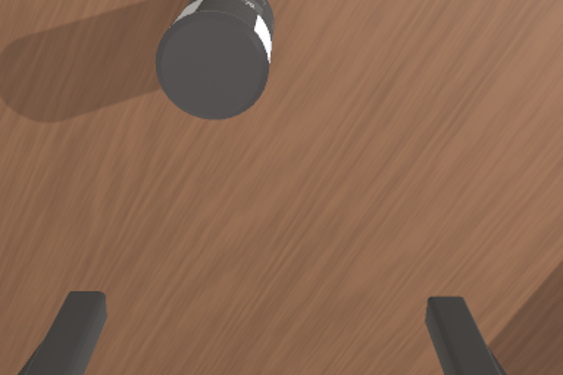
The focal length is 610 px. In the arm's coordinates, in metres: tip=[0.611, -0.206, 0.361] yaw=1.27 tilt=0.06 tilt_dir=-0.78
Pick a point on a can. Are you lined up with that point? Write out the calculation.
Can: pixel (218, 50)
Where the gripper would land: (284, 2)
Gap right in the image: about -0.036 m
Gap up in the image: about -0.005 m
Image right, in the arm's axes = (cos(yaw), sin(yaw)) = (cos(1.27), sin(1.27)) = (0.296, 0.955)
Image up, in the arm's axes = (-sin(yaw), cos(yaw)) = (-0.955, 0.296)
Move = gap right * image right + gap up * image up = -0.036 * (0.296, 0.955) + (-0.005) * (-0.955, 0.296) = (-0.006, -0.036) m
Goal = tip + move = (0.611, -0.206) + (-0.006, -0.036) = (0.605, -0.242) m
Length of the move = sqrt((-0.006)^2 + (-0.036)^2) = 0.036 m
Lined up (within 0.02 m)? 0.036 >= 0.02, so no
